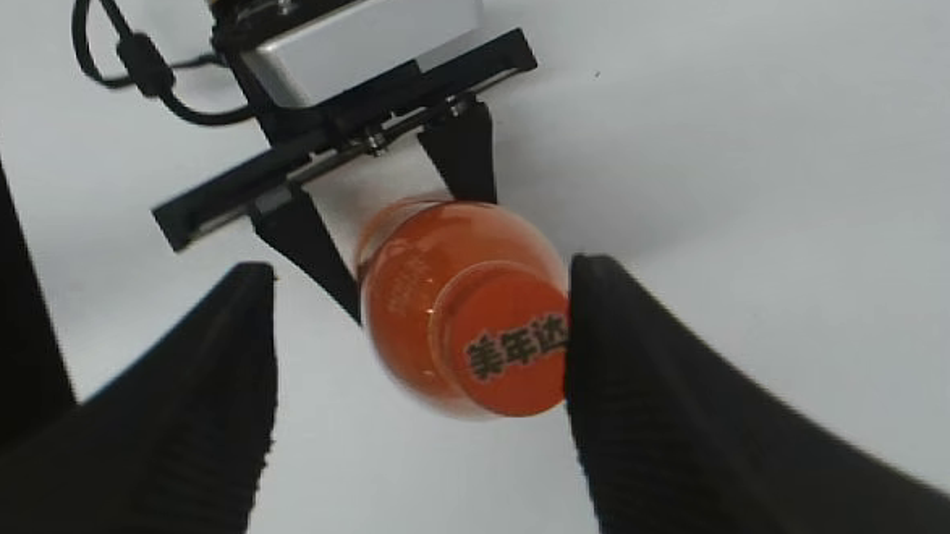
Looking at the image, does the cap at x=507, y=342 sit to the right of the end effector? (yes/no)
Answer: Yes.
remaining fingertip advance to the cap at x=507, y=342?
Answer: About 3 centimeters.
